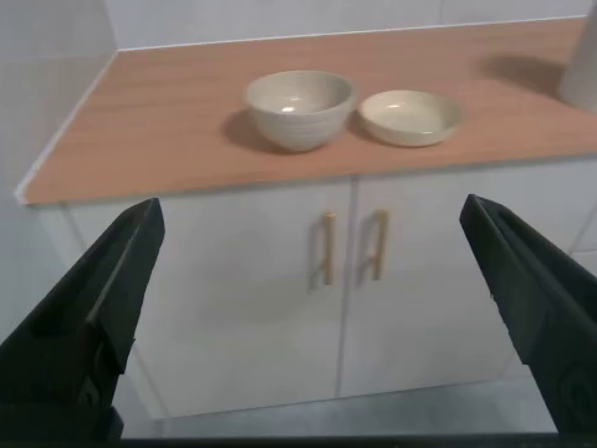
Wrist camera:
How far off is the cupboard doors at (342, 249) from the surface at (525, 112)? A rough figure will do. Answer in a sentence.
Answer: As the crow flies, the surface at (525, 112) to the cupboard doors at (342, 249) is 35 centimetres.
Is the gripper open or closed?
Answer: It is open.
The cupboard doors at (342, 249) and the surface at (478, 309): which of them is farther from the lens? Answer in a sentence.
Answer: Of the cupboard doors at (342, 249) and the surface at (478, 309), the one sitting further away is the surface at (478, 309).
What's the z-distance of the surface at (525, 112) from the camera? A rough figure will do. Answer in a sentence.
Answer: The z-distance from the camera to the surface at (525, 112) is 62 centimetres.
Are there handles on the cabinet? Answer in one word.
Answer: Yes
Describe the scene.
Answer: Two pale dishes, one deeper than the other, sit on a brown countertop above white cabinets with slim vertical handles. Part of a light-coloured object is visible at the right edge. Two dark gripper fingers frame the view from the lower left and right.
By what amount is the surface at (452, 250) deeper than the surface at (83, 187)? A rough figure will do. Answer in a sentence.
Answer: The surface at (452, 250) is more remote from the camera than the surface at (83, 187) by 15 centimetres.
